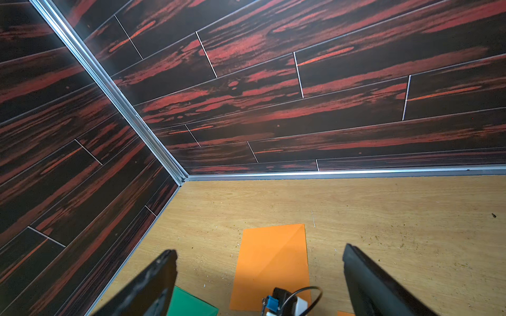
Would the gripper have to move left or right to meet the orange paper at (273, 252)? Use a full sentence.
Aligning the TCP with the orange paper at (273, 252) requires a shift to the right.
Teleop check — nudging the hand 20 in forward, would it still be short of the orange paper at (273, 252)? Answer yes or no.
no
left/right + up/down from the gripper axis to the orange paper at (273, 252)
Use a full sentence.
Move the gripper 1.7 in to the right and 13.3 in down.
